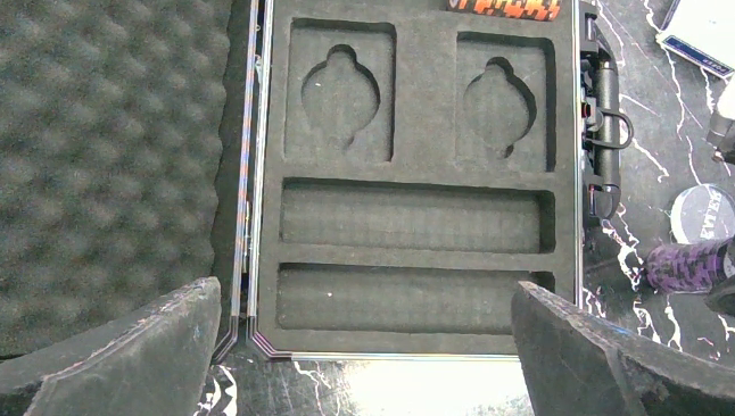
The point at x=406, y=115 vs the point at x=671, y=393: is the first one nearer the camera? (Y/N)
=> N.
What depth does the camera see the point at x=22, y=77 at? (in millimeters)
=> About 225 mm.
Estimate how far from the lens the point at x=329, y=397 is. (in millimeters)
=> About 334 mm.
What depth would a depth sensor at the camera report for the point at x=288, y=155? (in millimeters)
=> About 312 mm.
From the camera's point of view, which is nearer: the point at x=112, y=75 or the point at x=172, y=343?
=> The point at x=172, y=343.
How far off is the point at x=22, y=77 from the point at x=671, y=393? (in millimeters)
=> About 269 mm.
